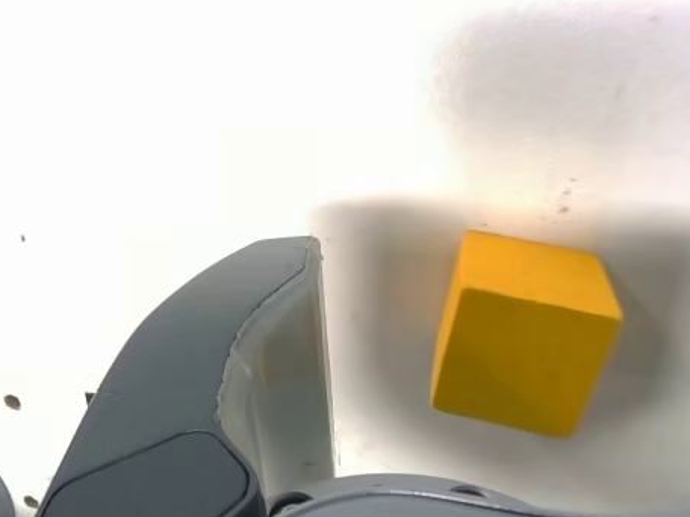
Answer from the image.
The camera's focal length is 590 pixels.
Does the spot at pixel (439,458) sit beyond the 0.09 meters mark from the camera?
Yes.
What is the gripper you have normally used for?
It is normally used for grasping and holding objects.
Check whether the distance from the camera to the yellow cube at (525,331) exceeds 0.23 meters.
No.
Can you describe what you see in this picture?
A yellow-orange cube sits on a white surface with a few dark specks, next to a grey gripper finger.
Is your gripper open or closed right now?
My gripper is open.
More than 0.08 meters between the camera and the spot at pixel (547,244)?
Yes.
Estimate how far from the lens the spot at pixel (421,224) is. I need it in m.
Looks like 0.187 meters.
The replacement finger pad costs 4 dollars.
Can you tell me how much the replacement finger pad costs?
It costs 4 dollars.
